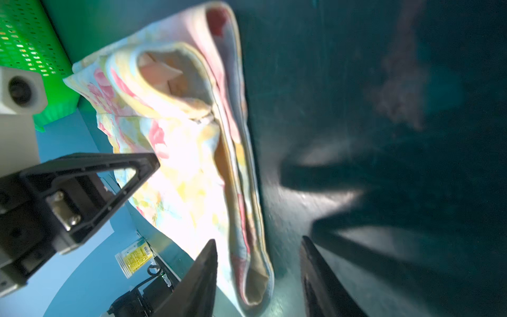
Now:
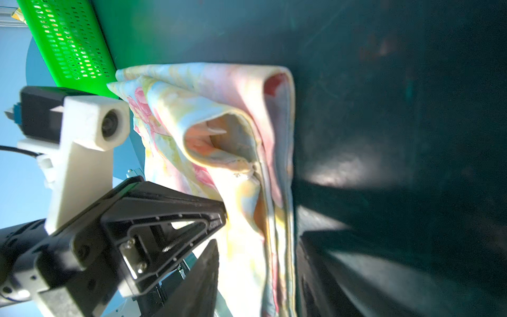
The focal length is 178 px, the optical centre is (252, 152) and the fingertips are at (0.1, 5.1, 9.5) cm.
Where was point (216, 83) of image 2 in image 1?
[171, 31]
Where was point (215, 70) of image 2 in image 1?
[168, 19]
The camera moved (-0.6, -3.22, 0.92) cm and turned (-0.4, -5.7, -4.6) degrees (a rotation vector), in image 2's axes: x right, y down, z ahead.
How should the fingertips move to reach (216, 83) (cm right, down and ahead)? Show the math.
In image 1: (171, 31)
Lens distortion: small
Without the rotation = (171, 31) rotated by (0.4, 5.7, 4.6) degrees = (201, 28)
Shift in y = 28 - 83 = -55 px
Pixels from centre = 28 - 152 = -124 px
Depth = (focal length * move down - pixels from centre * move ahead) / shift = (178 * (-3.22) - (-124) * 0.92) / (-55) = (-573.16 - (-114.08)) / (-55) = -459.08 / (-55) = 8.3 cm
Right of the camera ≈ -1.7 cm
Down from the camera ≈ -3.0 cm
Offset = (right, down, depth) - fingertips = (-1.7, -3.0, 8.3) - (0.1, 5.1, 9.5) = (-1.8, -8.1, -1.2) cm
Would the fingertips close on that exact spot? no
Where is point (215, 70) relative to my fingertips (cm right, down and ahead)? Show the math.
In image 1: (168, 19)
Lens distortion: small
Without the rotation = (168, 19) rotated by (0.4, 5.7, 4.6) degrees = (199, 17)
Shift in y = 17 - 70 = -53 px
Pixels from centre = 17 - 152 = -135 px
Depth = (focal length * move down - pixels from centre * move ahead) / shift = (178 * (-3.22) - (-135) * 0.92) / (-53) = (-573.16 - (-124.2)) / (-53) = -448.96 / (-53) = 8.5 cm
Right of the camera ≈ -1.8 cm
Down from the camera ≈ -3.6 cm
Offset = (right, down, depth) - fingertips = (-1.8, -3.6, 8.5) - (0.1, 5.1, 9.5) = (-1.9, -8.7, -1.0) cm
Would the fingertips close on that exact spot? no
